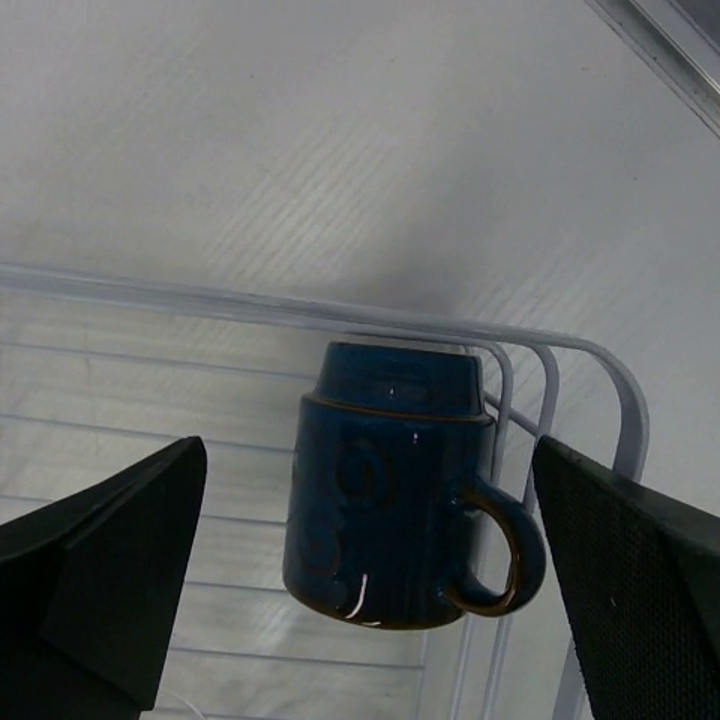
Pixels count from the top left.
**Question:** Could you estimate the x, y, z coordinates of the dark blue cup relative to the camera? I'd like them in mm, and the axes are x right, y down, z forward.
**Answer:** (7, 16, 164)

